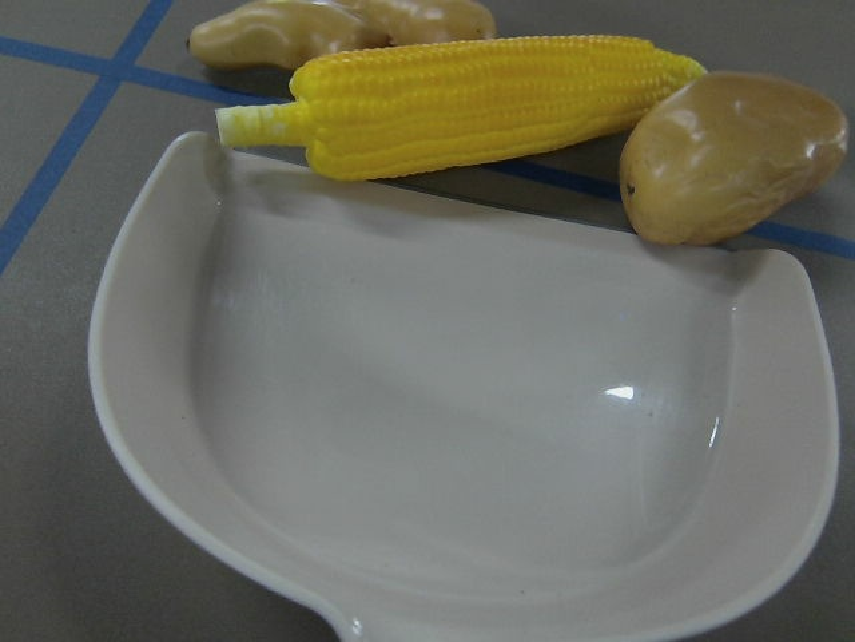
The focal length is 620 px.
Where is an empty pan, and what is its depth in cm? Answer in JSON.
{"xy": [466, 443], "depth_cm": 21.5}
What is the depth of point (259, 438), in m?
0.209
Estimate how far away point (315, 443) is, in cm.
21.0
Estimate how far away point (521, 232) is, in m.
0.255
